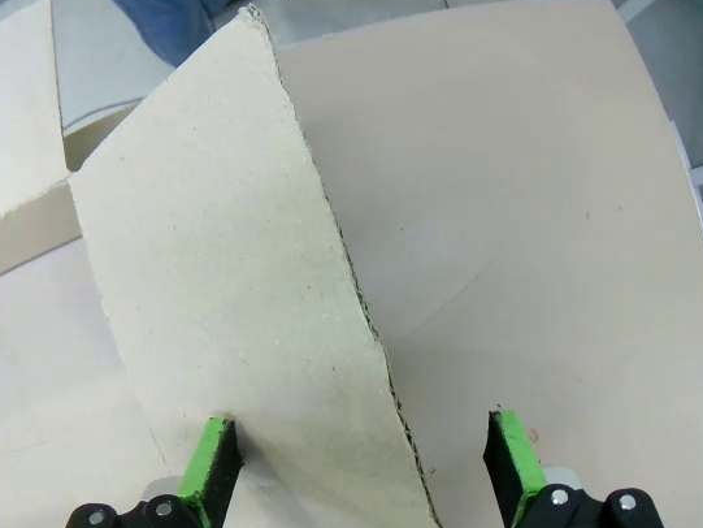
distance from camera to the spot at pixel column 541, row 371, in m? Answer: 0.31 meters
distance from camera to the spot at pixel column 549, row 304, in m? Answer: 0.31 meters
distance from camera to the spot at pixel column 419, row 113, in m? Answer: 0.31 meters
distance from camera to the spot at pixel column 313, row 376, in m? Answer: 0.12 meters
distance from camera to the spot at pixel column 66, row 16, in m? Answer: 1.16 meters
